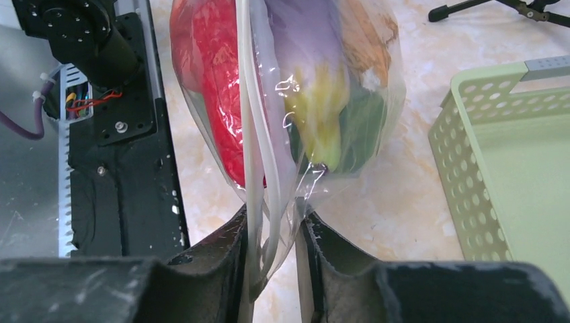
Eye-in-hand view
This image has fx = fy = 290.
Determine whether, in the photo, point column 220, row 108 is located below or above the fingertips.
Above.
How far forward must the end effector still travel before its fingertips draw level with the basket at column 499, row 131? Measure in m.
0.140 meters.
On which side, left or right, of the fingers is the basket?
Right.
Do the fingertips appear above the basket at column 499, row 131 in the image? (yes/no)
No.
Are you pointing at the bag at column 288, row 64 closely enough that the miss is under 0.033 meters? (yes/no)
No.
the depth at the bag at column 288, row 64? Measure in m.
0.100 meters.
